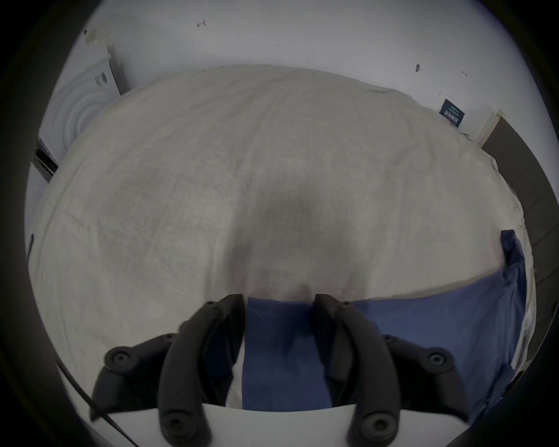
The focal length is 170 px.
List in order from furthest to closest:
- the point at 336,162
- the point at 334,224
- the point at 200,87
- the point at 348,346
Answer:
the point at 200,87 > the point at 336,162 > the point at 334,224 > the point at 348,346

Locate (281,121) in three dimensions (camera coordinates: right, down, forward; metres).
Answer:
(0.003, -0.144, 0.210)

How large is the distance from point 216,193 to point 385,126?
313 mm

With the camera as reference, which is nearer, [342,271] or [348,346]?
[348,346]

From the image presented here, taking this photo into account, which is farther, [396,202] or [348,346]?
[396,202]

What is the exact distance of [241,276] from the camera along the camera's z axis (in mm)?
117

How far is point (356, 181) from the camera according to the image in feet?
0.533

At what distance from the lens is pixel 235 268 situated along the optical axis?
11.9 cm

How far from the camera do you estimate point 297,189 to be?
0.501 feet

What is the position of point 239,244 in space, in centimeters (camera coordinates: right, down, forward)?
(-3.1, 1.6, 12.8)

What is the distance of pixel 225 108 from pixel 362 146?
0.746 feet

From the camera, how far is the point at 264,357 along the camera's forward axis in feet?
0.315

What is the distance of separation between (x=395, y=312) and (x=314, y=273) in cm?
8.4

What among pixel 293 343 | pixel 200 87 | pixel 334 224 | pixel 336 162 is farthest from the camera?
pixel 200 87

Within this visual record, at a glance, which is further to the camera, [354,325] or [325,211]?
[325,211]

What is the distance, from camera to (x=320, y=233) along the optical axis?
0.441 ft

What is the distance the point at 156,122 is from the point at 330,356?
0.406 meters

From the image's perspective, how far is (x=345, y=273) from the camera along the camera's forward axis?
0.120 m

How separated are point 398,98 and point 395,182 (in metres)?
0.550

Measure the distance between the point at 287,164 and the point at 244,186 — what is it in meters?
0.051

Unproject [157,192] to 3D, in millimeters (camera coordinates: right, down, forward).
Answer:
(-132, -33, 148)

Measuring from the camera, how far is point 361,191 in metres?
0.157

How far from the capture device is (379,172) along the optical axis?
0.566 ft
